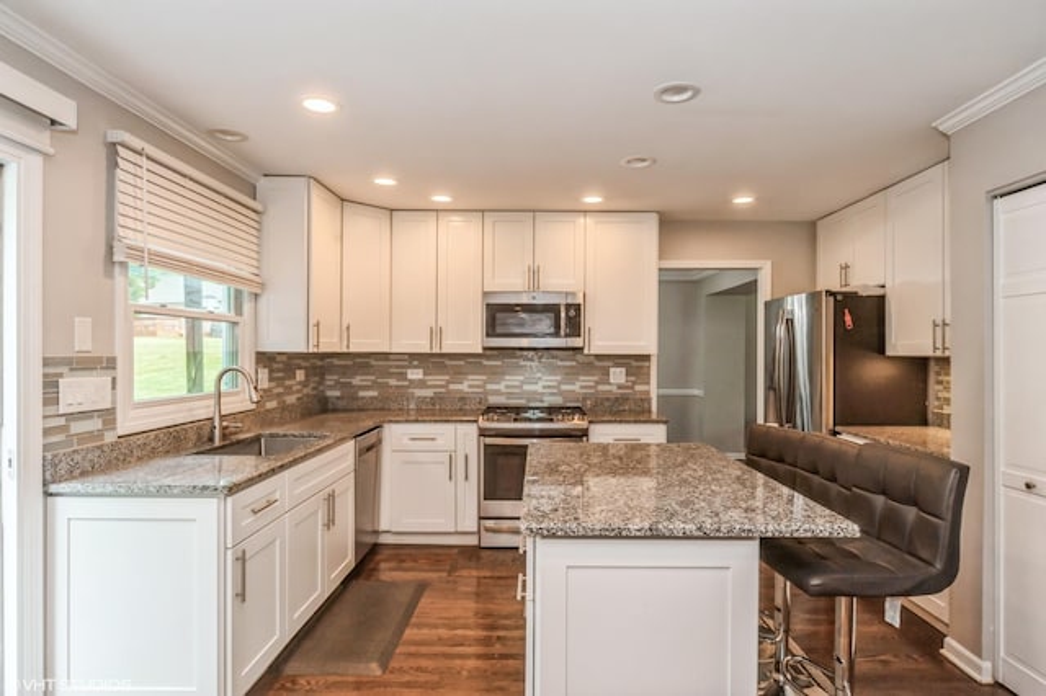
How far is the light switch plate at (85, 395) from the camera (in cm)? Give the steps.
Opposite edges: (58, 395), (112, 395)
True size ≈ 19.8 cm
Size in pixels = 112 - 58 = 54 px
Focal length ≈ 540 px
Depth = focal length * true size / size in pixels = 540 * 19.8 / 54 = 198.0 cm
